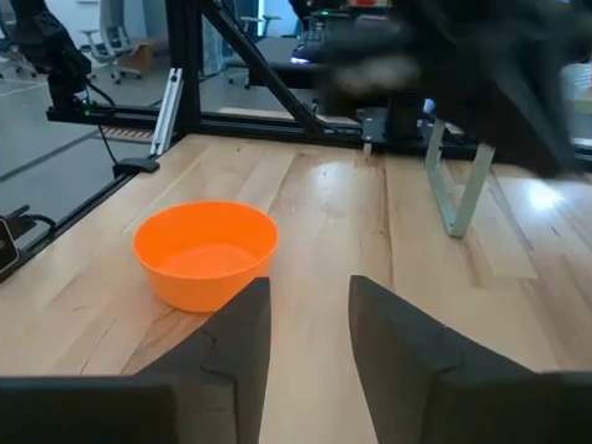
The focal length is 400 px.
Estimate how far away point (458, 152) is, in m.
0.622
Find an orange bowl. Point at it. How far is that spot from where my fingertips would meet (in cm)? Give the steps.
Where the fingertips would meet: at (314, 293), depth: about 10.9 cm
Orange bowl: at (206, 242), depth: about 39.1 cm
Forward = object depth - fingertip depth = 39.1 - 10.9 = 28.2 cm
Right of the fingertips: about -7.7 cm
Down from the fingertips: about -0.1 cm
Total distance = sqrt(forward^2 + right^2 + down^2) = sqrt(28.2^2 + (-7.7)^2 + (-0.1)^2) = 29.2 cm
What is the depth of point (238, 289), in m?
0.308
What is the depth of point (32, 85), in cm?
401.4
